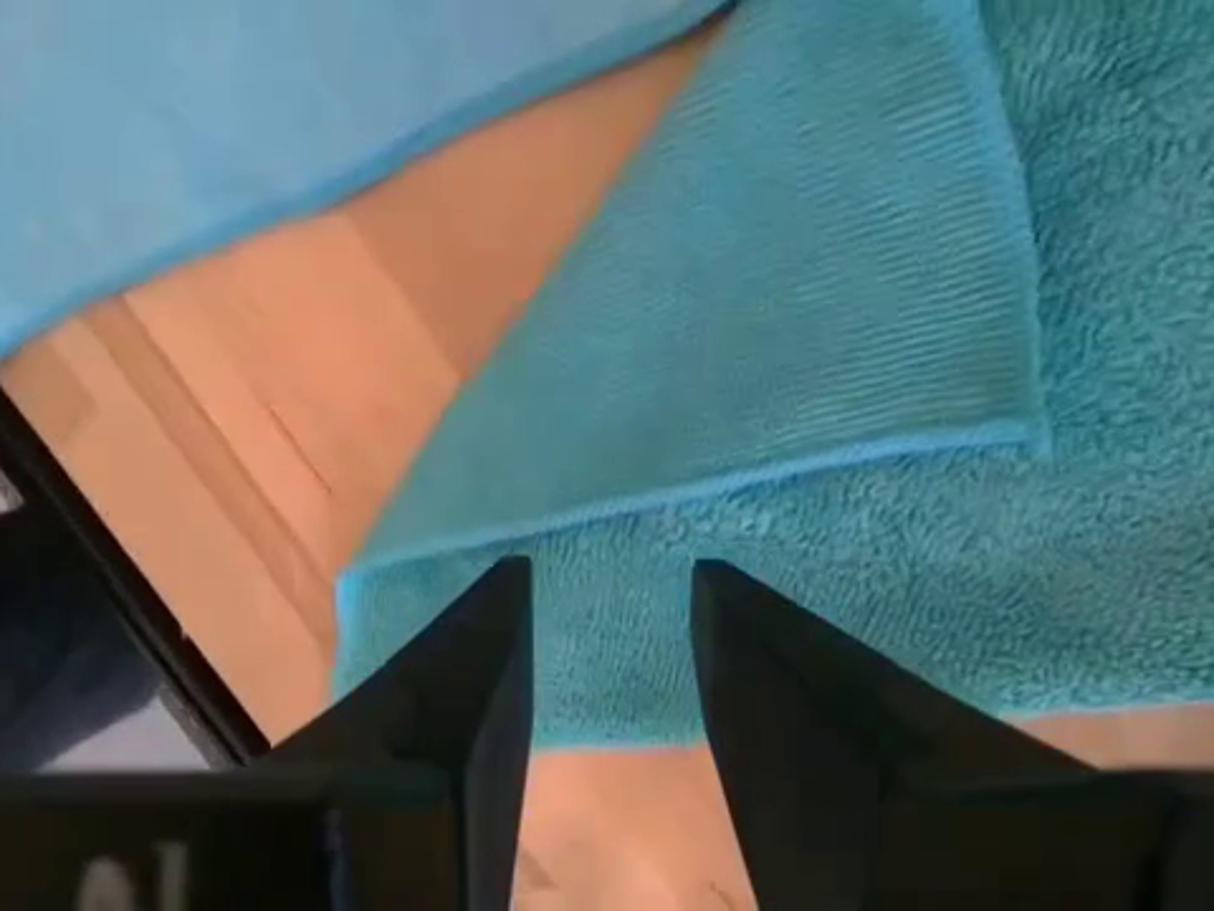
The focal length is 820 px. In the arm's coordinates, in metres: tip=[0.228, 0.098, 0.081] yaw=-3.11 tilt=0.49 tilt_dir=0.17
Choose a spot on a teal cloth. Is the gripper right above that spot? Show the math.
Teal cloth: pixel (1124, 570)
Spot straight below the gripper: (783, 396)
Gap right in the picture ≈ 0.071 m
Gap up in the picture ≈ -0.027 m
Picture right, in the arm's axes = (cos(yaw), sin(yaw)) = (cos(-3.11), sin(-3.11)) = (-1.000, -0.032)
Picture up, in the arm's axes = (-sin(yaw), cos(yaw)) = (0.032, -1.000)
Move = gap right · picture right + gap up · picture up = 0.071 · (-1.000, -0.032) + (-0.027) · (0.032, -1.000) = (-0.072, 0.025) m
Goal = tip + move = (0.228, 0.098) + (-0.072, 0.025) = (0.156, 0.123) m
Length of the move = √((-0.072)² + 0.025²) = 0.076 m
Lined up (within 0.02 m)? 0.076 ≥ 0.02, so no
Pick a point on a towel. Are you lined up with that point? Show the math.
Towel: pixel (102, 135)
Spot straight below the gripper: (783, 396)
Gap right in the picture ≈ -0.203 m
Gap up in the picture ≈ 0.049 m
Picture right, in the arm's axes = (cos(yaw), sin(yaw)) = (cos(-3.11), sin(-3.11)) = (-1.000, -0.032)
Picture up, in the arm's axes = (-sin(yaw), cos(yaw)) = (0.032, -1.000)
Move = gap right · picture right + gap up · picture up = -0.203 · (-1.000, -0.032) + 0.049 · (0.032, -1.000) = (0.205, -0.043) m
Goal = tip + move = (0.228, 0.098) + (0.205, -0.043) = (0.433, 0.055) m
Length of the move = √(0.205² + (-0.043)²) = 0.209 m
Lined up (within 0.02 m)? 0.209 ≥ 0.02, so no
